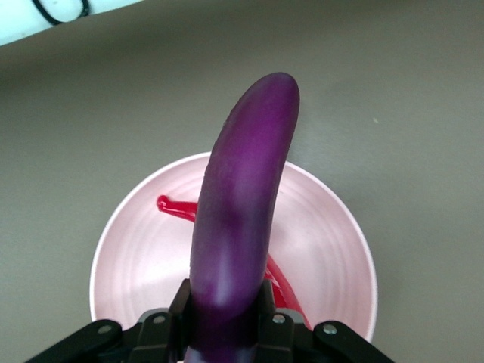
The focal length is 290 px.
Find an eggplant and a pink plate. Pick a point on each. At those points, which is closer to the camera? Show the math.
Eggplant: at (251, 147), depth ~ 14.0 cm
Pink plate: at (320, 249), depth ~ 21.5 cm
Depths: 14.0 < 21.5
Closer: eggplant
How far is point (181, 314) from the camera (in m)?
0.123
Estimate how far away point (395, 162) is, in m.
0.224
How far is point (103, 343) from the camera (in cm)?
10.1
